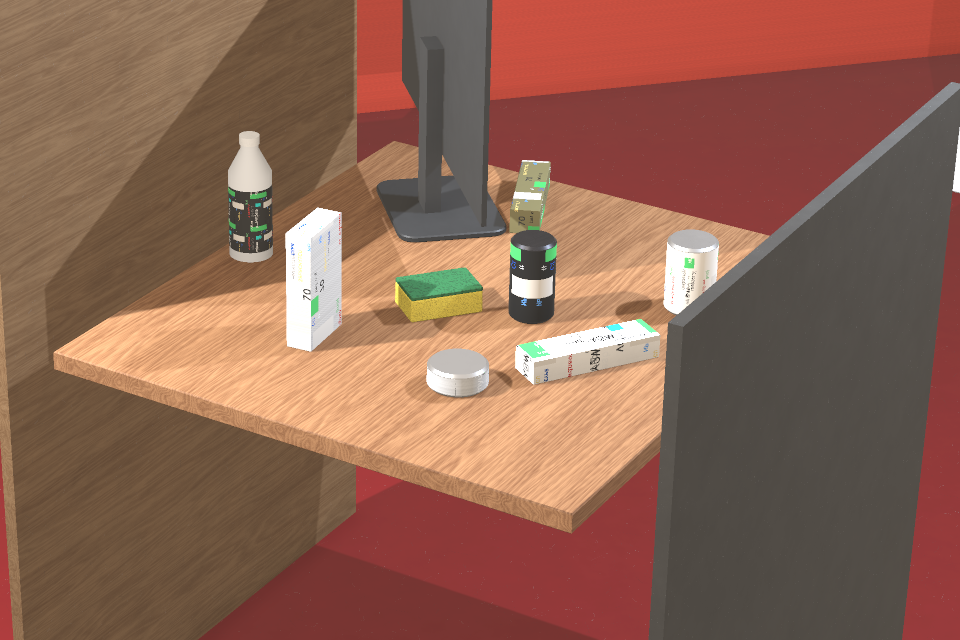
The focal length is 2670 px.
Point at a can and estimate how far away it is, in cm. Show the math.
Location: (532, 276)
Endpoints: (531, 323), (534, 230)
Size in pixels = sqrt((534 - 531)**2 + (323 - 230)**2) = 93 px
True size ~ 13.3 cm
Distance = focal length * true size / size in pixels = 2670 * 13.3 / 93 = 381.8 cm
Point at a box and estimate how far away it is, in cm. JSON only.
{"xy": [587, 351], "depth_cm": 367.6}
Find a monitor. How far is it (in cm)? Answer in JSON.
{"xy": [446, 123], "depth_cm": 404.6}
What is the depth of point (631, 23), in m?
6.579
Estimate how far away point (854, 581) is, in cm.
398.7
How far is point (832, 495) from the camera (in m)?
3.793
